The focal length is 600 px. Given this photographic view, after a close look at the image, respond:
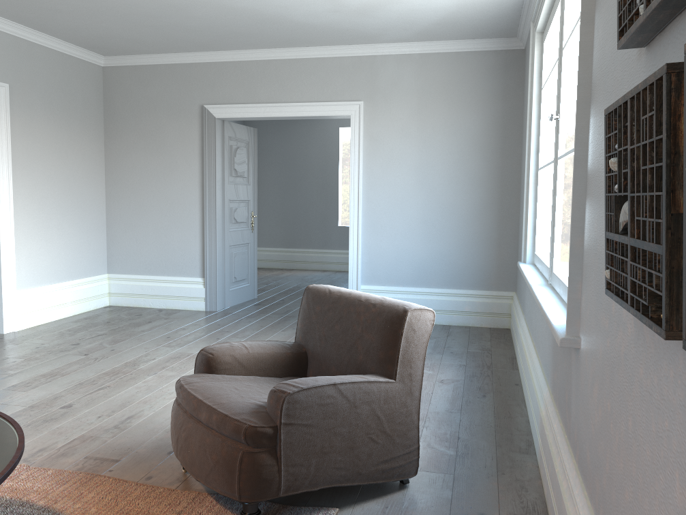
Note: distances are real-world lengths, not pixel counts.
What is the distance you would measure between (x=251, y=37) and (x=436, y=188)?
7.46 feet

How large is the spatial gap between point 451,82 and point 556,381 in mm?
3898

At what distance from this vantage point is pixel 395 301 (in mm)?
2612

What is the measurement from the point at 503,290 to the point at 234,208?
3.08 m

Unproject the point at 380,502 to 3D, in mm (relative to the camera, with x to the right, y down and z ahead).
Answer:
(153, 1001, 2477)

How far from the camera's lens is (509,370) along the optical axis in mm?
4422

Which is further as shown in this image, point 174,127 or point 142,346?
point 174,127

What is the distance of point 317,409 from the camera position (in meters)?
2.24

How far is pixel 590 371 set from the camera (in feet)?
6.00

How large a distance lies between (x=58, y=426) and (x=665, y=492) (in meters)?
3.05

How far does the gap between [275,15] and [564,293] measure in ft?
11.4

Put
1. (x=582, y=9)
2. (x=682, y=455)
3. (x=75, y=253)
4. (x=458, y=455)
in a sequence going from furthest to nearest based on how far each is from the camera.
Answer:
1. (x=75, y=253)
2. (x=458, y=455)
3. (x=582, y=9)
4. (x=682, y=455)

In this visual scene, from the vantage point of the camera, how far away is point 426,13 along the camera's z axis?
4.90 metres

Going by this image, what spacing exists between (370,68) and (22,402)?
13.9 feet

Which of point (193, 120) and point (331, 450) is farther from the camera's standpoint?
point (193, 120)

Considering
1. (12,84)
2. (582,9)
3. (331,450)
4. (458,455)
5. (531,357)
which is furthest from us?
(12,84)

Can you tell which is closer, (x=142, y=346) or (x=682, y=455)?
(x=682, y=455)

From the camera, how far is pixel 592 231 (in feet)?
6.17

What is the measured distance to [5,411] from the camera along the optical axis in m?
3.45

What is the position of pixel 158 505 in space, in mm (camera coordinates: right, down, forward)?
(-734, 987, 2407)

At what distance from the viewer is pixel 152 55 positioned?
641cm

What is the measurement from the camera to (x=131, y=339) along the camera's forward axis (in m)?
5.23

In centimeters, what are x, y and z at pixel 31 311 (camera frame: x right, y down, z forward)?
(-292, 51, 566)
